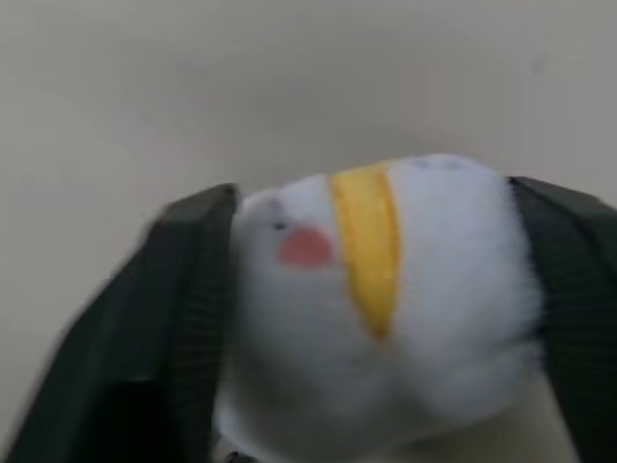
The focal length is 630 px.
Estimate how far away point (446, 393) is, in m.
0.082
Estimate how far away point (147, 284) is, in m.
0.070
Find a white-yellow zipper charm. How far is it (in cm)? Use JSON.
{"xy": [377, 303], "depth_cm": 8.2}
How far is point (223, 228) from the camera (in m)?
0.085
